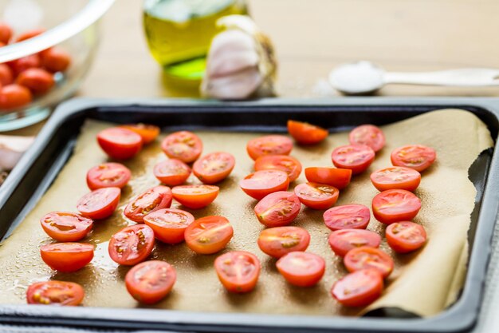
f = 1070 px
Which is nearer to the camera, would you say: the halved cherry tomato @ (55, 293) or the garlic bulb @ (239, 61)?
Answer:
halved cherry tomato
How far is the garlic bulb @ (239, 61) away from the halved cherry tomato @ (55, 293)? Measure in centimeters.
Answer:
23.2
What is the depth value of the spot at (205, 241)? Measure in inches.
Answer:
23.7
